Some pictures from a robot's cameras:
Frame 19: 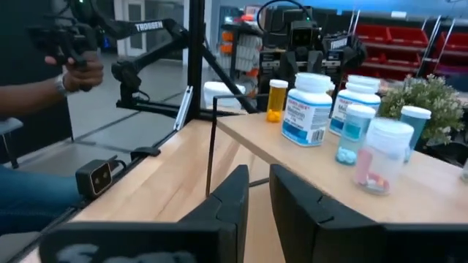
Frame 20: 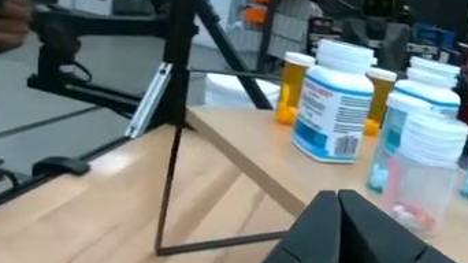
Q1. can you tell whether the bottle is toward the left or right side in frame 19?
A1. Right.

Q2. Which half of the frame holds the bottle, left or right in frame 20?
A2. Right.

